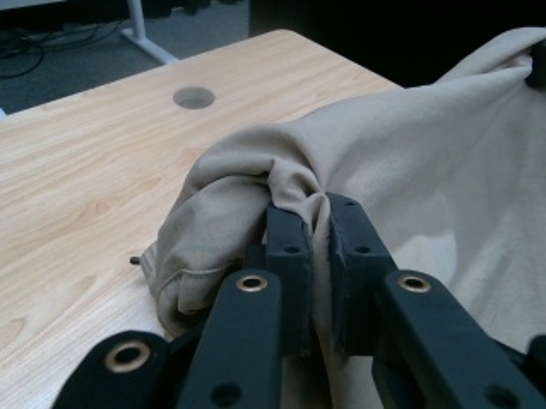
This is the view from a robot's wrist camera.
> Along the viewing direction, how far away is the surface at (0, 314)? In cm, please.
25.3 centimetres.
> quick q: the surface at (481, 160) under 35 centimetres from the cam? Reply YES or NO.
YES.
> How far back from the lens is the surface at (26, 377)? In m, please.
0.230 metres.
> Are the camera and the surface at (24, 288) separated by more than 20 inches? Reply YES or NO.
NO.
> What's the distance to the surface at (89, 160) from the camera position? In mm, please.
363 millimetres.
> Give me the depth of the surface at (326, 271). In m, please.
0.090 metres.
